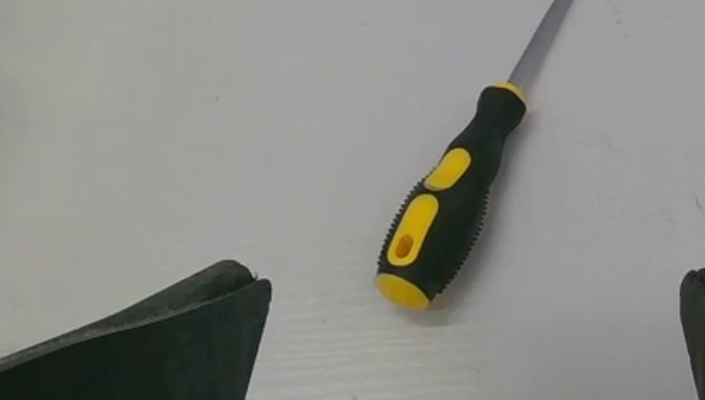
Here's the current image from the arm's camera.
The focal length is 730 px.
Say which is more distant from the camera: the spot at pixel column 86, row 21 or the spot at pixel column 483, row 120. the spot at pixel column 86, row 21
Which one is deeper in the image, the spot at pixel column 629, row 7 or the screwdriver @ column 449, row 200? the spot at pixel column 629, row 7
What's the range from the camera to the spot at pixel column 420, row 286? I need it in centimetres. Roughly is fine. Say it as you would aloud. twenty-five centimetres
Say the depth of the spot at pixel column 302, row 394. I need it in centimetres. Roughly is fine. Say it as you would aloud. twenty-six centimetres
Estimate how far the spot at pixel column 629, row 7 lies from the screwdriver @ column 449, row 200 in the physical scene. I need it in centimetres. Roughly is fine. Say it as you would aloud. fifteen centimetres
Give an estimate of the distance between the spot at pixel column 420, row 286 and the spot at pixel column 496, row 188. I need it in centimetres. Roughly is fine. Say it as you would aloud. six centimetres
